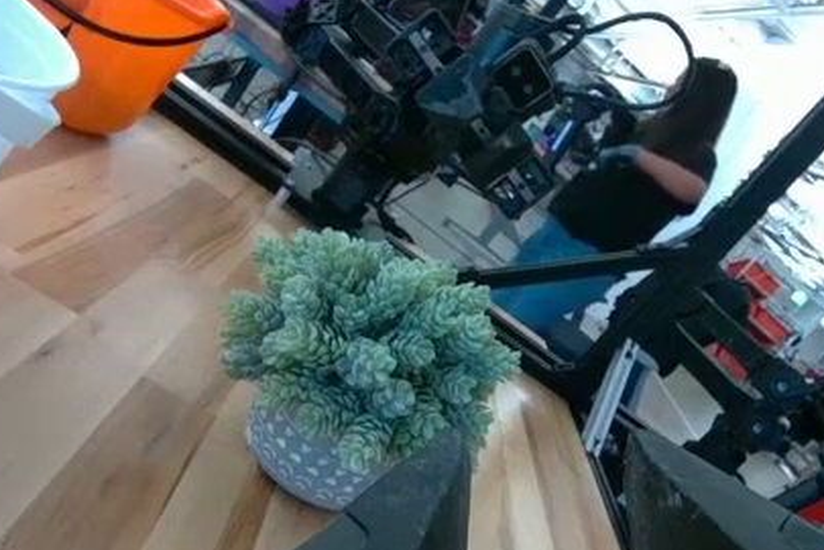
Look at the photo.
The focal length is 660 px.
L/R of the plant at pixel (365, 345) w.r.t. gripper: Left
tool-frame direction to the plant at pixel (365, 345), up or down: Down
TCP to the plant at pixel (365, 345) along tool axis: 184 millimeters
